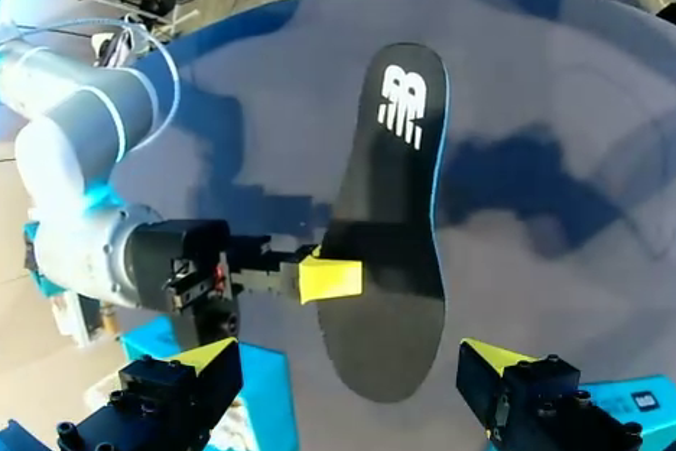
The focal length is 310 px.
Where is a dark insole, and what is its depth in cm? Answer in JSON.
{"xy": [380, 333], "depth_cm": 19.7}
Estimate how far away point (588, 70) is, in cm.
29.3
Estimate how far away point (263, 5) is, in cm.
42.7
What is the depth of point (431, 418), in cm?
45.7
